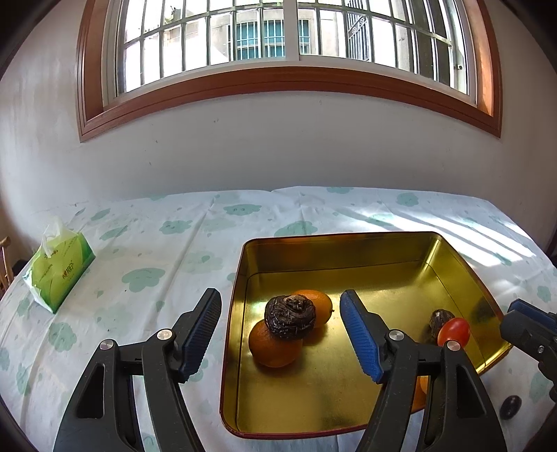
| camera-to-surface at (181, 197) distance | 43cm |
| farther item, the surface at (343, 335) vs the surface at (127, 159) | The surface at (127, 159) |
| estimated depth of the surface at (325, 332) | 18cm |
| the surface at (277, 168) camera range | 55cm |
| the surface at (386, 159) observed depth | 52cm |
